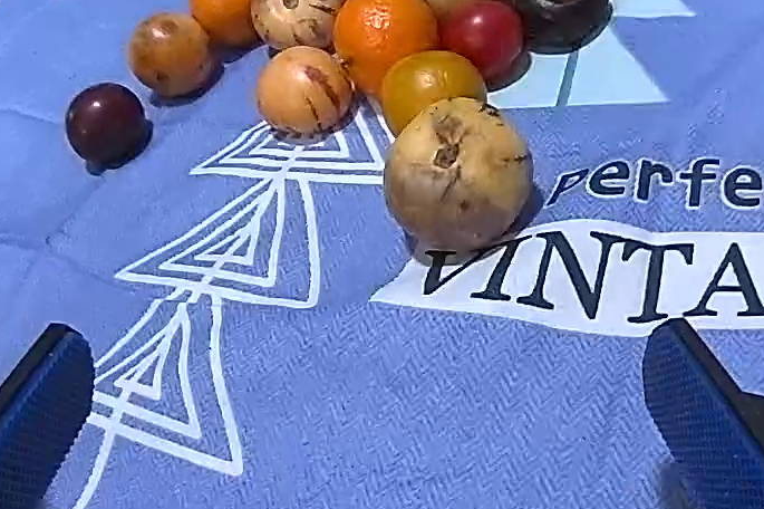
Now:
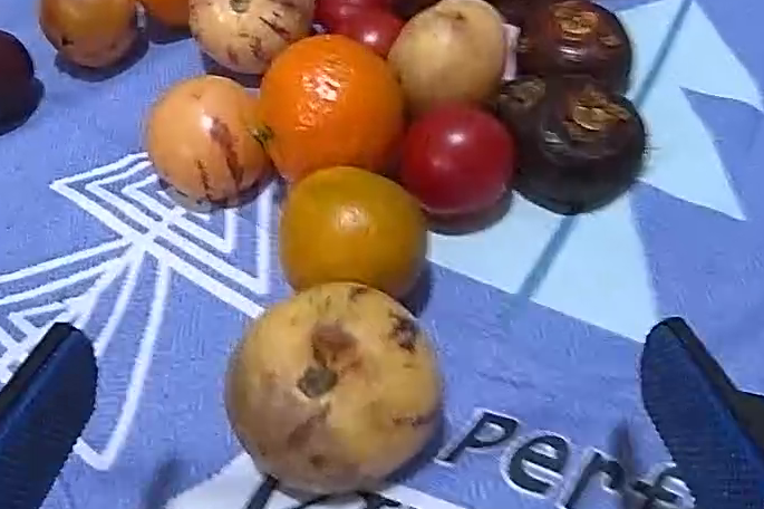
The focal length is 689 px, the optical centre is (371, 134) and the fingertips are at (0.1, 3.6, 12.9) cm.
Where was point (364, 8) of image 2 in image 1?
out of view
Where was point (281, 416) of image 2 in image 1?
[431, 188]
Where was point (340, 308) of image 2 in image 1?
[445, 109]
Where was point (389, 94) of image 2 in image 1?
[422, 11]
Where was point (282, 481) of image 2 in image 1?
[446, 249]
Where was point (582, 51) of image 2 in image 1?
out of view
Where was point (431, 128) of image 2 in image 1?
[458, 21]
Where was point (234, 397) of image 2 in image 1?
[396, 191]
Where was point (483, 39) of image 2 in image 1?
out of view
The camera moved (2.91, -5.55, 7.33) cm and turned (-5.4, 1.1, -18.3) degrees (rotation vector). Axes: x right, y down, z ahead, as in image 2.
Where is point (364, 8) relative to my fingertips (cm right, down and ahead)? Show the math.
In image 1: out of view, so can't triangulate
Depth ≈ 24.4 cm
Right of the camera = (x − centre x) × depth / focal length = (364 − 371) × 24.4 / 689 = -0.2 cm
Down from the camera = (y − centre y) × depth / focal length = (8 − 134) × 24.4 / 689 = -4.5 cm
From the fingertips = (right, down, depth) − fingertips = (-0.2, -4.5, 24.4) − (0.1, 3.6, 12.9) = (-0.3, -8.1, 11.5) cm
If I closed now, would that point be between the fingertips? no
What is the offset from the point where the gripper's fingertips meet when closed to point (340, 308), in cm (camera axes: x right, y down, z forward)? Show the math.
In image 1: (445, 109)
Lens distortion: small
With the camera's turn undone = (445, 109) rotated by (5.4, -1.1, 18.3) degrees = (447, 67)
Disparity in y = 67 − 308 = -241 px
Pixels from centre = 67 − 134 = -67 px
Depth = (focal length × move down − pixels from centre × move ahead) / disparity = (689 × (-5.55) − (-67) × 7.33) / (-241) = (-3823.95 − (-491.11)) / (-241) = -3332.84 / (-241) = 13.8 cm
Right of the camera = (x − centre x) × depth / focal length = (340 − 371) × 13.8 / 689 = -0.6 cm
Down from the camera = (y − centre y) × depth / focal length = (308 − 134) × 13.8 / 689 = 3.5 cm
From the fingertips = (right, down, depth) − fingertips = (-0.6, 3.5, 13.8) − (0.1, 3.6, 12.9) = (-0.7, -0.1, 0.9) cm
If I closed now, would that point be between the fingertips? maybe
